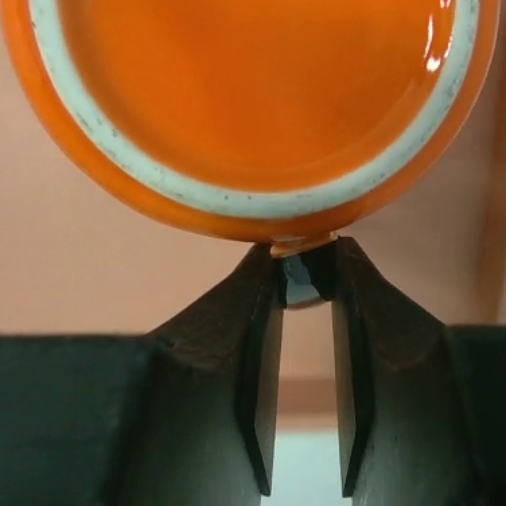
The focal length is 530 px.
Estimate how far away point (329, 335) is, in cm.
21.1
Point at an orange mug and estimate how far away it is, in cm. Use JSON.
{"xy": [250, 42], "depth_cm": 10.4}
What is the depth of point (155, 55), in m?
0.102
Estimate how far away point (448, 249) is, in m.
0.201
